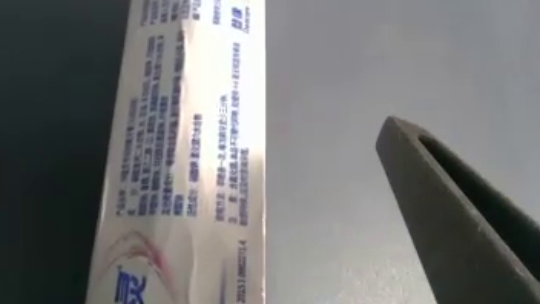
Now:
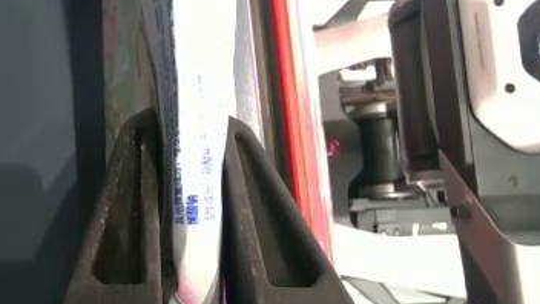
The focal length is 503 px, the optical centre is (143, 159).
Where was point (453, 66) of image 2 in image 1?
out of view
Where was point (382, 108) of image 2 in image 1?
hidden
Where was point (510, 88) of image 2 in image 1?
out of view
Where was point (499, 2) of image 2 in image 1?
out of view
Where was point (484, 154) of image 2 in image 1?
out of view
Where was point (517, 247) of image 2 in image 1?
out of view
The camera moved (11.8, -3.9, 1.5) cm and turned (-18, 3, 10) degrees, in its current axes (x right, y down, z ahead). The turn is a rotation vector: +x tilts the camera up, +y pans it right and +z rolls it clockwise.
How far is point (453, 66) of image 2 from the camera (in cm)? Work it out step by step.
Same point in image 1: out of view, so can't triangulate
Depth ≈ 33.6 cm
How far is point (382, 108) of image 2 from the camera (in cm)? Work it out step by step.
Same point in image 1: hidden, so can't triangulate
Depth ≈ 85.6 cm
